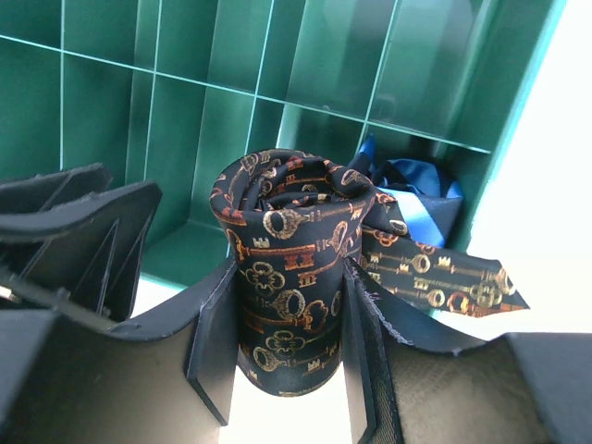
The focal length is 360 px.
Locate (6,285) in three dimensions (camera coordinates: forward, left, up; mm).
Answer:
(108, 88, -19)

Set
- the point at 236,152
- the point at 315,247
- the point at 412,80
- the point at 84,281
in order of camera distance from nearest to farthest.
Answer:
the point at 315,247
the point at 84,281
the point at 412,80
the point at 236,152

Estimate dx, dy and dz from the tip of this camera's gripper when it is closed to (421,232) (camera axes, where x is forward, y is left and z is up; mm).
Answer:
(13, -59, 13)

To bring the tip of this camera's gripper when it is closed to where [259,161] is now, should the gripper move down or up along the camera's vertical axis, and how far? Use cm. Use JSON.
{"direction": "up", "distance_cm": 4.1}

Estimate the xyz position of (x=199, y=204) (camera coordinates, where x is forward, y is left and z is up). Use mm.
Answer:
(285, 77, 13)

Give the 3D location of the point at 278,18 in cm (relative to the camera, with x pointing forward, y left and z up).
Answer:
(20.3, 1.0, 11.5)

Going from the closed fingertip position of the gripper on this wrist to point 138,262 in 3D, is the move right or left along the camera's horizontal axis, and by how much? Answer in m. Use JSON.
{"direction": "left", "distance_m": 0.078}

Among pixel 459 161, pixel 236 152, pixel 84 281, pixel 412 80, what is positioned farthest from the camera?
pixel 236 152

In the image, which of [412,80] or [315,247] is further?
[412,80]

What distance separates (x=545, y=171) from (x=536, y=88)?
0.05m

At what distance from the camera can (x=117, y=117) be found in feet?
0.85

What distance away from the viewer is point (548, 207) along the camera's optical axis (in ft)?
0.78

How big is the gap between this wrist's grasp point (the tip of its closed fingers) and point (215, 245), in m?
0.13

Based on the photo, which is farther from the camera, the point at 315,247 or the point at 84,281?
the point at 84,281

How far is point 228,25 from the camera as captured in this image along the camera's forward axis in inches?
9.52

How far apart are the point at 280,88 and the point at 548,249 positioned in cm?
21.0

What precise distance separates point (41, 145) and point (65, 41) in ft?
0.32

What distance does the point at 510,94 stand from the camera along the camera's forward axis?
155 millimetres

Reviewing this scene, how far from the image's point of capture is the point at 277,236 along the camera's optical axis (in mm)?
102

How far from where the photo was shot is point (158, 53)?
196mm

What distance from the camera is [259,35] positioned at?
9.42 inches

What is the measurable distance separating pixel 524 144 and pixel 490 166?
98mm

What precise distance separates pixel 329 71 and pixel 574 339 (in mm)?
230

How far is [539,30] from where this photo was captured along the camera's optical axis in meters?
0.14

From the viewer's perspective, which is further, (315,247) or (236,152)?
(236,152)

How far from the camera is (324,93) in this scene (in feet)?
0.79

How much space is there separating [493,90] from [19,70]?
28.7 cm
